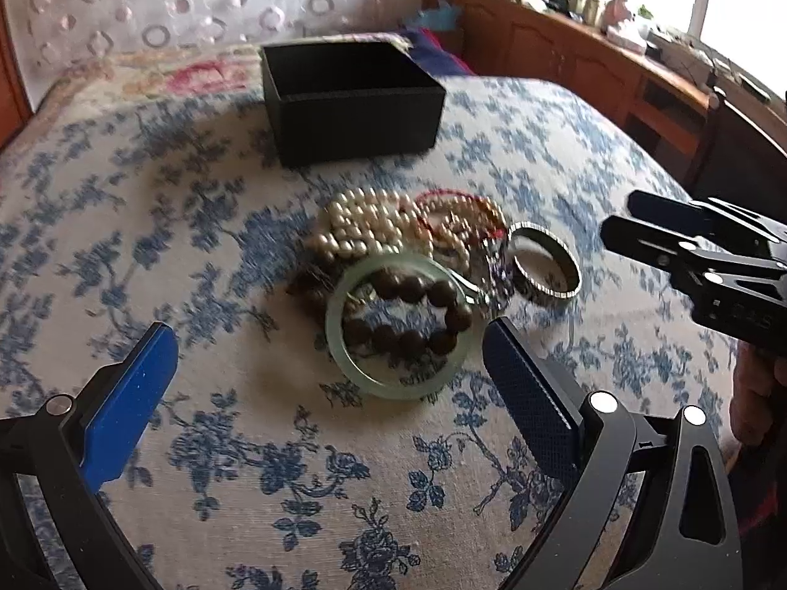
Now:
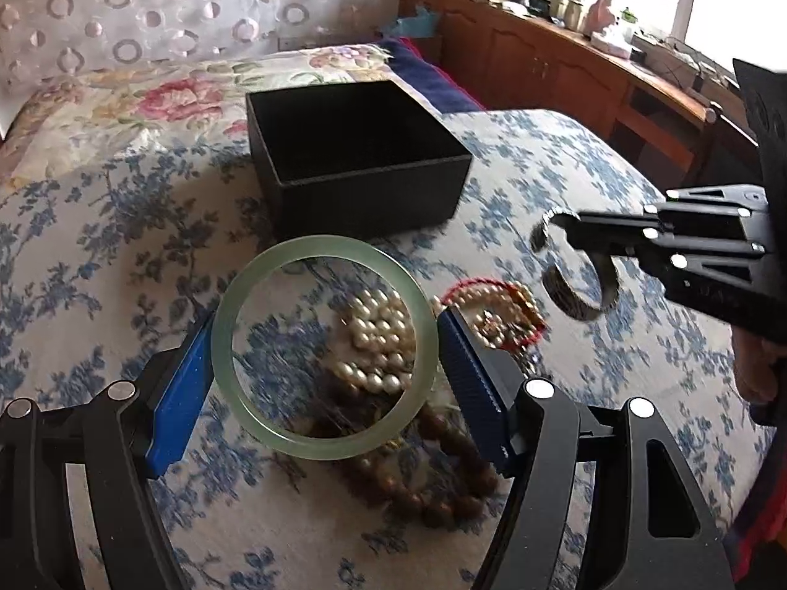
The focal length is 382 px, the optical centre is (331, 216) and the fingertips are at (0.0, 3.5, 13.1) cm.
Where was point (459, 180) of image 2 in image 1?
[435, 112]
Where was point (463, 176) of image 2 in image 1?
[438, 109]
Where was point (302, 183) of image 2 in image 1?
[298, 99]
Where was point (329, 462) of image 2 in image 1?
[300, 313]
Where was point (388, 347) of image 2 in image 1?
[360, 228]
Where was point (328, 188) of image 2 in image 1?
[321, 107]
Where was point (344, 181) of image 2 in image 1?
[334, 101]
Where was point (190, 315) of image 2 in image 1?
[199, 207]
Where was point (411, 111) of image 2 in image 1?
[402, 63]
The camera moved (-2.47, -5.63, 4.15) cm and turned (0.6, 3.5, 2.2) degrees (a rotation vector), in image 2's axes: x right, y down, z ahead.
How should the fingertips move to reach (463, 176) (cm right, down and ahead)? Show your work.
Match in image 1: (438, 109)
Lens distortion: too large to triangulate
Depth by eye ≈ 23.9 cm
Right of the camera ≈ 8.7 cm
Down from the camera ≈ -2.6 cm
From the fingertips = (right, down, depth) - fingertips = (8.7, -2.6, 23.9) - (0.0, 3.5, 13.1) = (8.7, -6.1, 10.8) cm
Would the fingertips close on that exact spot? no
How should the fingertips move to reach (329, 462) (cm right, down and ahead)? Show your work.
Match in image 1: (300, 313)
Lens distortion: too large to triangulate
Depth by eye ≈ 14.6 cm
Right of the camera ≈ -0.1 cm
Down from the camera ≈ 11.1 cm
From the fingertips = (right, down, depth) - fingertips = (-0.1, 11.1, 14.6) - (0.0, 3.5, 13.1) = (-0.1, 7.6, 1.5) cm
Would the fingertips close on that exact spot? no
